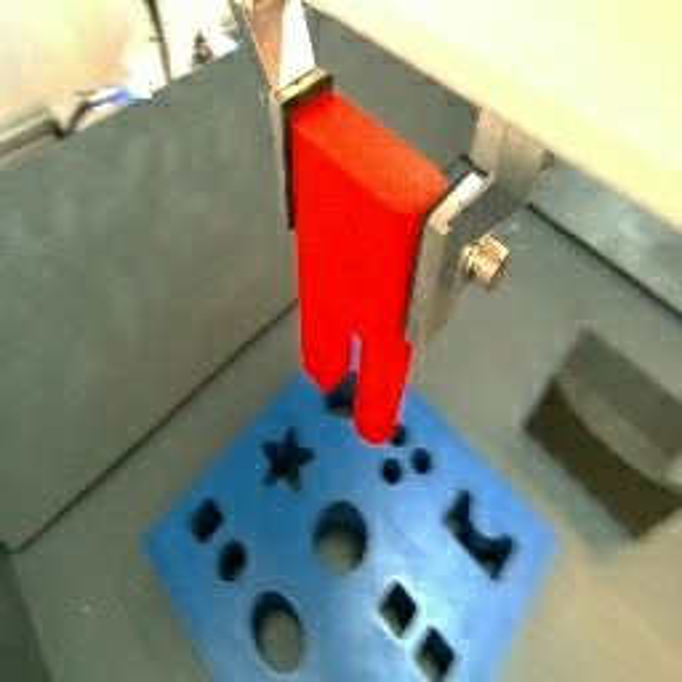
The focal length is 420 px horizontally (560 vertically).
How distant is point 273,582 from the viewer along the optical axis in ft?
1.006

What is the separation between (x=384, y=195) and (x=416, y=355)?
0.357m

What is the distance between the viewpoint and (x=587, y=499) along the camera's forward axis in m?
0.389

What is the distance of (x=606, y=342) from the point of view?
18.49 inches

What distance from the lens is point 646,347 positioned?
47.0 centimetres

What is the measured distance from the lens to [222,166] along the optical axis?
43.3 cm

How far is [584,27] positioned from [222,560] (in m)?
0.329

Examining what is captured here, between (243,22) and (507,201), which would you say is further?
(243,22)

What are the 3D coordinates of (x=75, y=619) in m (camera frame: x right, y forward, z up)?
(-0.211, 0.338, -0.169)

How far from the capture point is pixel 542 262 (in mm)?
533

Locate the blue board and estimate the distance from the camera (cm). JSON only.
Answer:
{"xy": [241, 547], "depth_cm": 32.7}

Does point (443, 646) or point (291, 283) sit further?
point (291, 283)

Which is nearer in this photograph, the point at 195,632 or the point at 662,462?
the point at 195,632

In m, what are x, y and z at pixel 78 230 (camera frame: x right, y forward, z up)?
(-0.227, 0.369, 0.076)

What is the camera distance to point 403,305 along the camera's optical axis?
0.448 feet

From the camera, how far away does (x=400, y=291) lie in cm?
13.2

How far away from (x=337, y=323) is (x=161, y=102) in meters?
0.328

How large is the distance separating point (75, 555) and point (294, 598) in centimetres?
20.6
